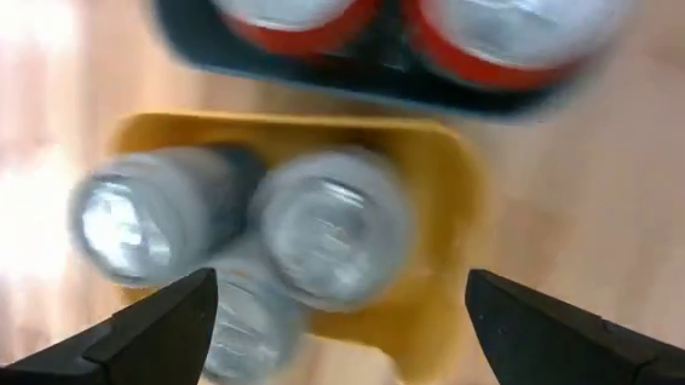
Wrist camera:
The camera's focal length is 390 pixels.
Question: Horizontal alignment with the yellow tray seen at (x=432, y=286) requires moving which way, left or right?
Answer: Right.

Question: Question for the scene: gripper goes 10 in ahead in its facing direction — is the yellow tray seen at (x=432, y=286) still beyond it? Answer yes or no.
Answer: No.

